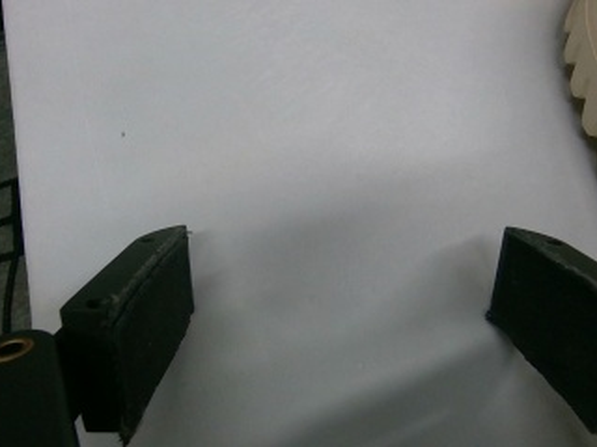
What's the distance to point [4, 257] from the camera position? Approx. 31.1 in.
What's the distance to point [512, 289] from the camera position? Approx. 3.3 in.
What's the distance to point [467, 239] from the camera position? Approx. 4.5 in.
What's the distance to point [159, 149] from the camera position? Approx. 5.1 in.
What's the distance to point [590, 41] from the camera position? Approx. 5.0 in.
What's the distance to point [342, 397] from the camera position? Approx. 3.8 in.
